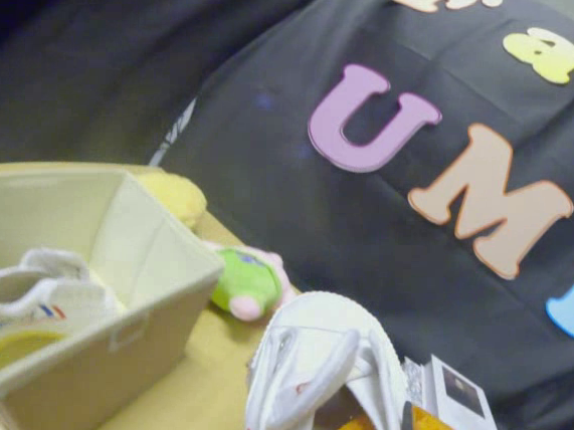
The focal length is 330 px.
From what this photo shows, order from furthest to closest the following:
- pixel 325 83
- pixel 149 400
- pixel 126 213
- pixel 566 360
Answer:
pixel 325 83, pixel 566 360, pixel 126 213, pixel 149 400

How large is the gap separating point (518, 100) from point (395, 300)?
2.293ft

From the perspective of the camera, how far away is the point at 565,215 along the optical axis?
601 millimetres

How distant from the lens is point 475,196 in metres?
0.70

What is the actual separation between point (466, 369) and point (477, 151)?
25.52 inches

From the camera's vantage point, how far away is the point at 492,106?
69.5 centimetres

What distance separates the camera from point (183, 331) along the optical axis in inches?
12.31

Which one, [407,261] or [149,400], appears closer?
[149,400]

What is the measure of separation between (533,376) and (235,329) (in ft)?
2.43

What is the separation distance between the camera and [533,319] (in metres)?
0.60

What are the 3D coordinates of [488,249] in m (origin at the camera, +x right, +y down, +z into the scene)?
(0.478, 0.082, 0.682)

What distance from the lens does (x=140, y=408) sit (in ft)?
0.87

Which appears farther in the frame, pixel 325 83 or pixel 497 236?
pixel 325 83

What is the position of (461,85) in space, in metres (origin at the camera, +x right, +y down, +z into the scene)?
(0.411, -0.420, 0.730)

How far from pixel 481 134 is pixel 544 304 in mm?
532

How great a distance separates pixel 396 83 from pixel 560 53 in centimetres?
51.7

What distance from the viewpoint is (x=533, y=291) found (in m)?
0.62

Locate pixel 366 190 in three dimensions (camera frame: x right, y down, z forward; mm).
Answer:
(195, -73, 815)

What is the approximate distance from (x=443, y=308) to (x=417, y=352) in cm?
14.8

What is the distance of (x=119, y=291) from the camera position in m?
0.37

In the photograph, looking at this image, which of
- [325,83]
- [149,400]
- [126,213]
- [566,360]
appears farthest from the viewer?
[325,83]

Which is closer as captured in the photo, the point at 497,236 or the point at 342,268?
the point at 497,236

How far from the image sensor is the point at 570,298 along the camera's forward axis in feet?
1.85
